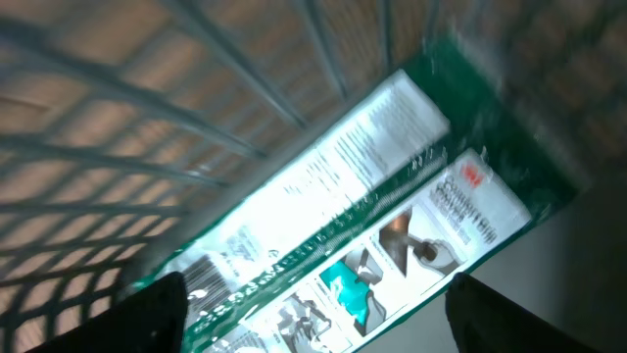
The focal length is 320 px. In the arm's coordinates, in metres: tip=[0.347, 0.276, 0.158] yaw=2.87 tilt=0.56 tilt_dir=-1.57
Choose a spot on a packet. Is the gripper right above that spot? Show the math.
Packet: at (421, 185)
Spot straight below the gripper: (345, 240)
Offset right in the picture: about 0.052 m
Offset up in the picture: about 0.038 m
Picture right, in the arm's axes = (cos(yaw), sin(yaw)) = (cos(2.87), sin(2.87)) = (-0.963, 0.268)
Picture up, in the arm's axes = (-sin(yaw), cos(yaw)) = (-0.268, -0.963)
Move = offset right * picture right + offset up * picture up = 0.052 * (-0.963, 0.268) + 0.038 * (-0.268, -0.963) = (-0.060, -0.023) m
New position = tip + move = (0.347, 0.276) + (-0.060, -0.023) = (0.287, 0.253) m
Length of the move = sqrt((-0.060)^2 + (-0.023)^2) = 0.064 m
Lined up (within 0.02 m)? 0.064 >= 0.02, so no
